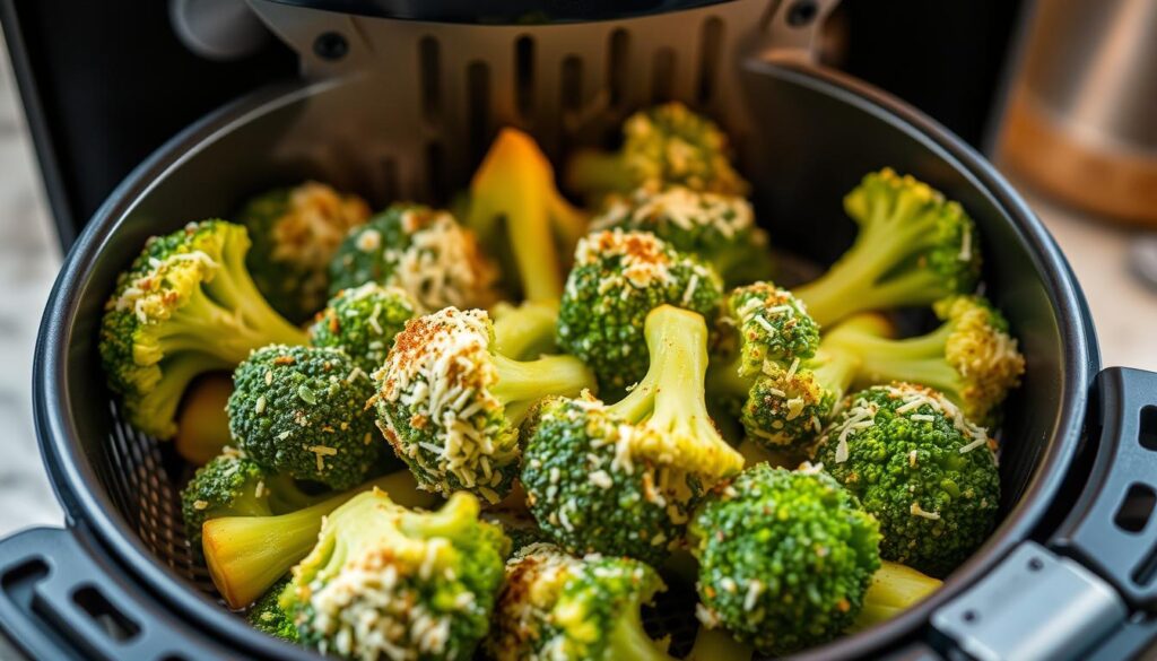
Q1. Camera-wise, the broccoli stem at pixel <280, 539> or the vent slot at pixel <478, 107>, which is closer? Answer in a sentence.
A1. Of the broccoli stem at pixel <280, 539> and the vent slot at pixel <478, 107>, the one in front from the camera's view is the broccoli stem.

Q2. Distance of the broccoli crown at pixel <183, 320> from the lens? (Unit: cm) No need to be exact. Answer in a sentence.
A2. From the lens, the broccoli crown at pixel <183, 320> is about 37 centimetres away.

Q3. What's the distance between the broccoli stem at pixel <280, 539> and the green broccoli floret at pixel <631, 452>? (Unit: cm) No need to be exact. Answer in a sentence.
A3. The distance of the broccoli stem at pixel <280, 539> from the green broccoli floret at pixel <631, 452> is about 8 centimetres.

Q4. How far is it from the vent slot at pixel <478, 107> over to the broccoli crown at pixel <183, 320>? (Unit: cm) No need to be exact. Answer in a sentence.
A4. The real-world distance between the vent slot at pixel <478, 107> and the broccoli crown at pixel <183, 320> is approximately 10 centimetres.

